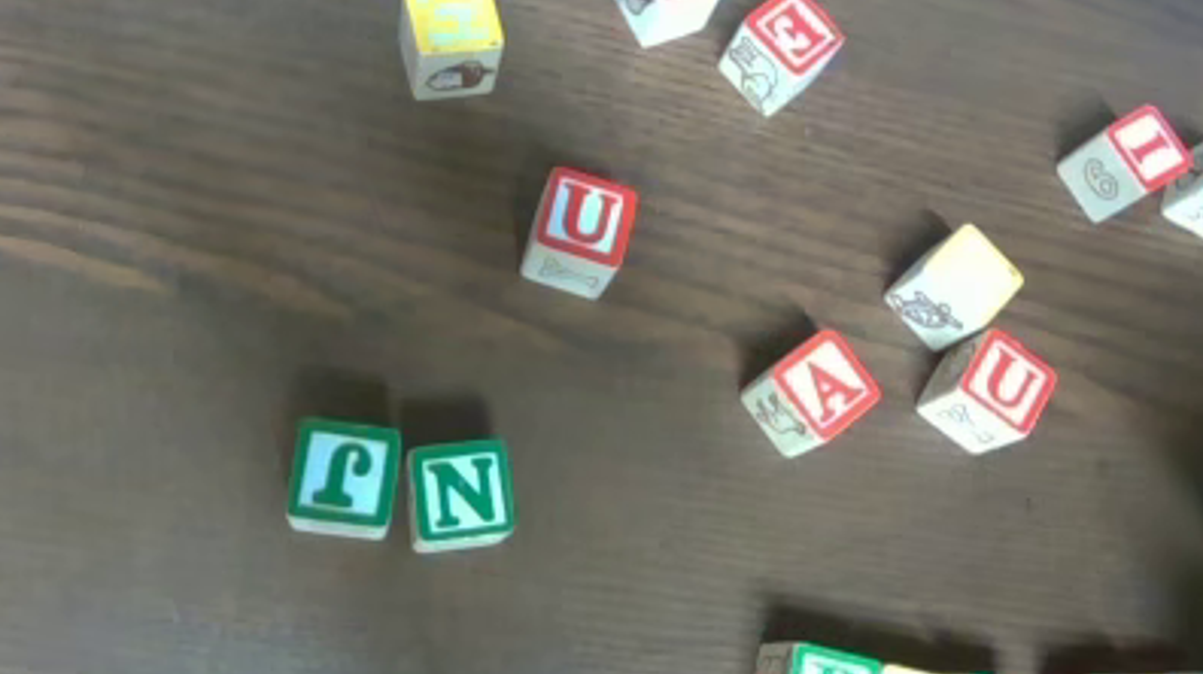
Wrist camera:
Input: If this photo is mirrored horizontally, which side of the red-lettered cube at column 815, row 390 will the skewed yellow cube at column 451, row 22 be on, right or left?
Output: right
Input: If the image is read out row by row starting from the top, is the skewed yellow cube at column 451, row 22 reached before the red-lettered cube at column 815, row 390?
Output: yes
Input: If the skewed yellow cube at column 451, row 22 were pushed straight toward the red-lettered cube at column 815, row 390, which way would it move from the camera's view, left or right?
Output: right
